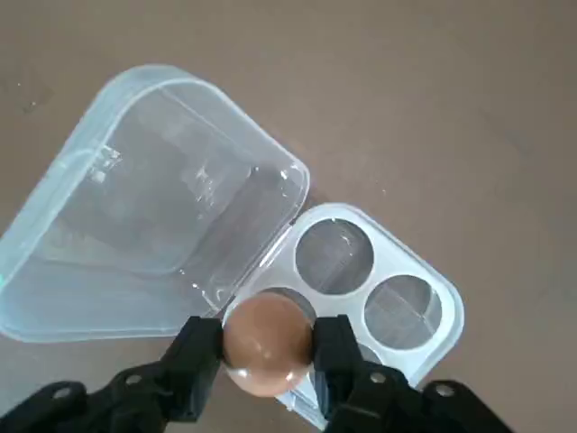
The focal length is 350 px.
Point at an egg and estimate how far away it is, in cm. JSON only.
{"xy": [265, 345], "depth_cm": 12.6}
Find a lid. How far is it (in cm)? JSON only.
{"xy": [154, 207], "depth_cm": 14.9}
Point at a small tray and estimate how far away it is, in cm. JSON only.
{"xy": [441, 298], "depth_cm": 18.0}
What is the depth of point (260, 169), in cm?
17.1
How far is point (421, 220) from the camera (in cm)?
20.7
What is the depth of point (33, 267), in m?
0.112
